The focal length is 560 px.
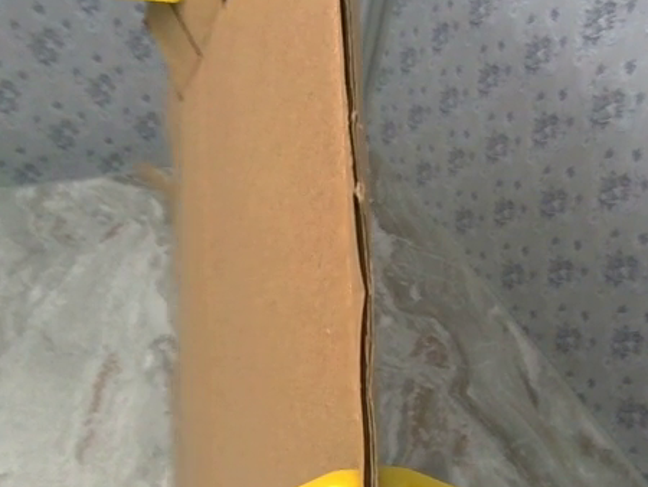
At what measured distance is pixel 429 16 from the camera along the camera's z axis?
2.671 ft

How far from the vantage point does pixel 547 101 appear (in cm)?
65.1

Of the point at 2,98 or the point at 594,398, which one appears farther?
the point at 2,98

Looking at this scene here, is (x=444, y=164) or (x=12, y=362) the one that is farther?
(x=444, y=164)

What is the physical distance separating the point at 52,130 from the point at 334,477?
852 millimetres

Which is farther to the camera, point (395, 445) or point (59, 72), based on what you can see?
point (59, 72)

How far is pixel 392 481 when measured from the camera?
0.082 meters

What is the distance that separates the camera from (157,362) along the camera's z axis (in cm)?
62.1

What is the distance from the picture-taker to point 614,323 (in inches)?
24.29

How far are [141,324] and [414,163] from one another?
1.620 ft

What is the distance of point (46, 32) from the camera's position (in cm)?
73.5

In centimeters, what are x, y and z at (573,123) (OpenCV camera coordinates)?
(28.2, -13.6, 62.5)

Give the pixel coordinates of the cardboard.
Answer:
(270, 298)

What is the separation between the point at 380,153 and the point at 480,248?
10.94 inches

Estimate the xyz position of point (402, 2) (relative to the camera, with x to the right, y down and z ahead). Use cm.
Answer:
(12.0, -36.3, 86.6)

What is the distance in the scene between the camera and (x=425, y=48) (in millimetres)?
836

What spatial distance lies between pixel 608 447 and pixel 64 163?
32.83 inches

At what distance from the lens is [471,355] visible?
0.688m
